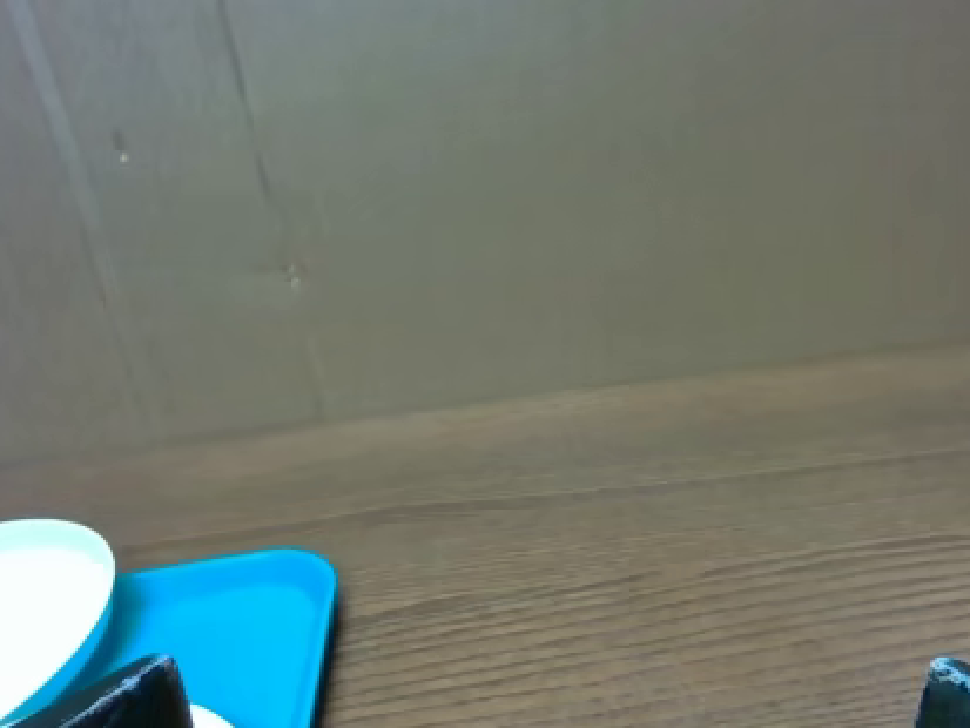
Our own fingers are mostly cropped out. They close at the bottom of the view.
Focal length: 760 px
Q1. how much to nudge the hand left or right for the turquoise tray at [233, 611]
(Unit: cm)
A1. 17.6 left

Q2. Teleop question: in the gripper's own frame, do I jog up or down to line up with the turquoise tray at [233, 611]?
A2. down

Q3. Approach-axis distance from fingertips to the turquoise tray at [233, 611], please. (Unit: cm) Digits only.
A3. 26.5

